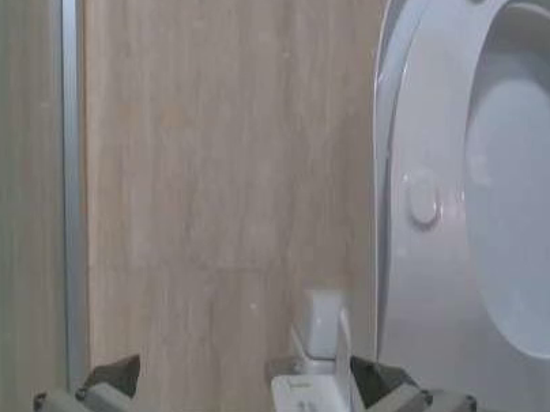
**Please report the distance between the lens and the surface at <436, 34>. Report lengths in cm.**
54.8 centimetres

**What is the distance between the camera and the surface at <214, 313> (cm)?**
80.7 centimetres

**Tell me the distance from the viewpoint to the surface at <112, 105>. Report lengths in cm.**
78.3 centimetres

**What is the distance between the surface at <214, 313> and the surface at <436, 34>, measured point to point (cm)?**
49.8 centimetres

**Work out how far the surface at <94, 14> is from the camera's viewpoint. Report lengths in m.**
0.776 metres

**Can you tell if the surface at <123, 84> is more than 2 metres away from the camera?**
No

